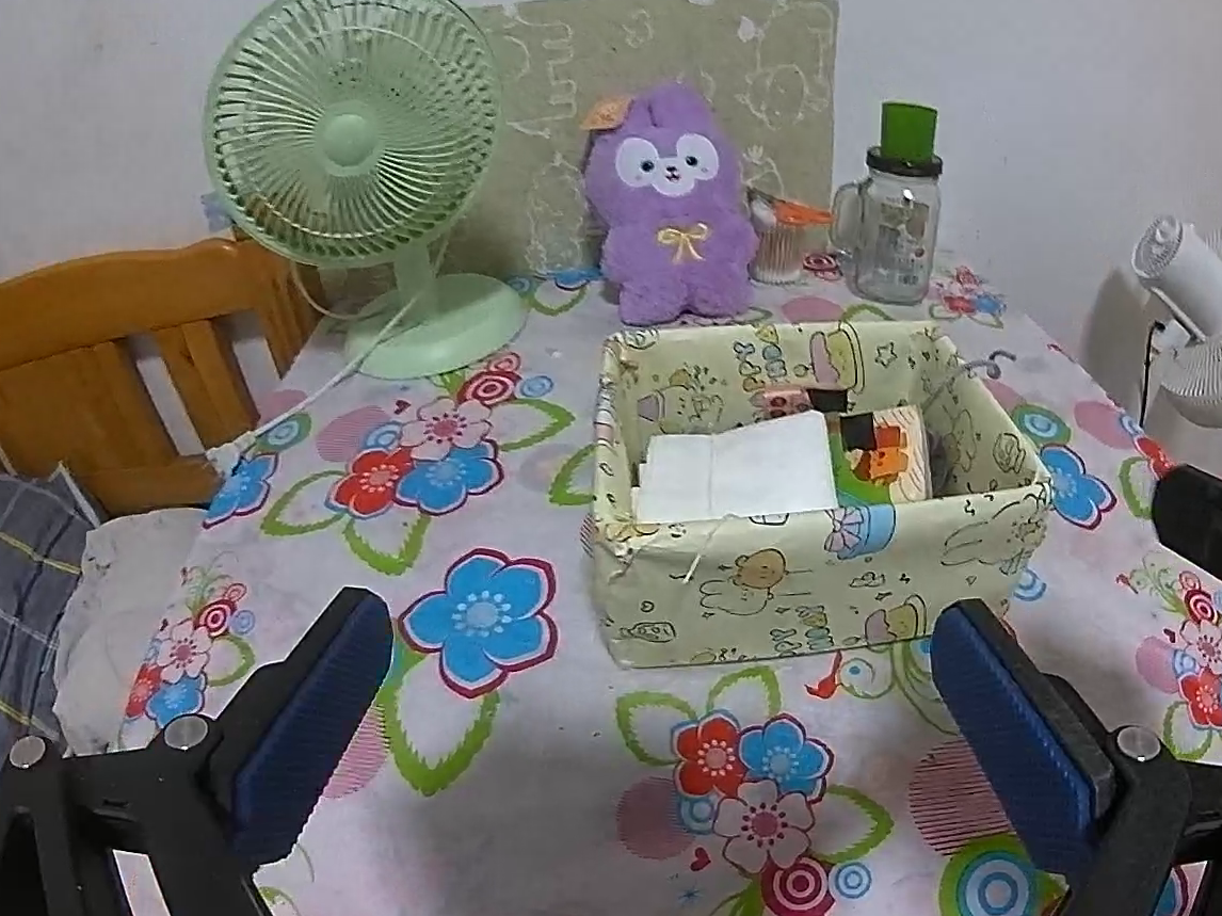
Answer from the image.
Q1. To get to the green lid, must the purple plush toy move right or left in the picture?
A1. Right.

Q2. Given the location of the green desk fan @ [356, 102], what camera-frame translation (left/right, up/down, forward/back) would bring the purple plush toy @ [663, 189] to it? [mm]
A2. Left: 196 millimeters, up: 8 millimeters, back: 184 millimeters.

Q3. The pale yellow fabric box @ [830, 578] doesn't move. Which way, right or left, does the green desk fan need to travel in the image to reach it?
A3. Right.

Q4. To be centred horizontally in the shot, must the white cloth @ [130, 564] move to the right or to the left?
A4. Right.

